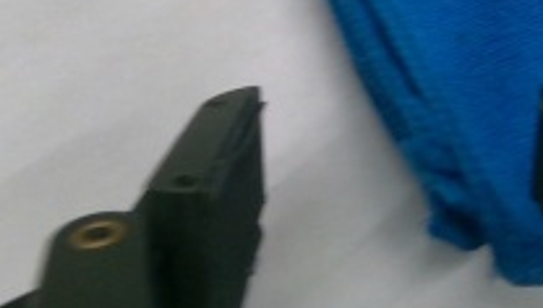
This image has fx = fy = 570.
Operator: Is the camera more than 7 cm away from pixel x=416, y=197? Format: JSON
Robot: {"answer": true}
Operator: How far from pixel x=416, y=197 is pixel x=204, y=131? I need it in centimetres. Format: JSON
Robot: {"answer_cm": 7.0}
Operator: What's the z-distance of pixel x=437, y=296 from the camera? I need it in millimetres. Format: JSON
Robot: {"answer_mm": 130}
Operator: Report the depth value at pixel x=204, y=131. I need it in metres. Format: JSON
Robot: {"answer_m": 0.085}
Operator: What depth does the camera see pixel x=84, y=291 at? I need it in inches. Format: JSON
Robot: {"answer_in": 2.4}
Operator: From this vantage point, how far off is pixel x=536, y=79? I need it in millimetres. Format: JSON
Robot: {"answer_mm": 136}
